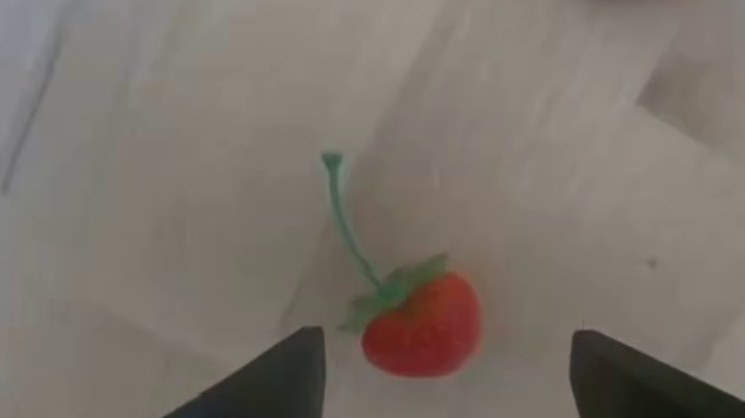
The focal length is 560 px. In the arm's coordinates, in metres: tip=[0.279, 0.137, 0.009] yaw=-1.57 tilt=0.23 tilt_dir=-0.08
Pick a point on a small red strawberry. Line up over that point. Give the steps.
Small red strawberry: pixel (421, 323)
Where the gripper would land: (438, 359)
Error right in the picture ≈ -0.004 m
Error up in the picture ≈ 0.008 m
Picture right, in the arm's axes = (cos(yaw), sin(yaw)) = (cos(-1.57), sin(-1.57)) = (0.001, -1.000)
Picture up, in the arm's axes = (-sin(yaw), cos(yaw)) = (1.000, 0.001)
Move = error right * picture right + error up * picture up = -0.004 * (0.001, -1.000) + 0.008 * (1.000, 0.001) = (0.008, 0.004) m
New position = tip + move = (0.279, 0.137) + (0.008, 0.004) = (0.287, 0.141) m
Distance to move = sqrt(0.008^2 + 0.004^2) = 0.009 m
Lined up before moving (within 0.02 m)? 0.009 < 0.02, so yes
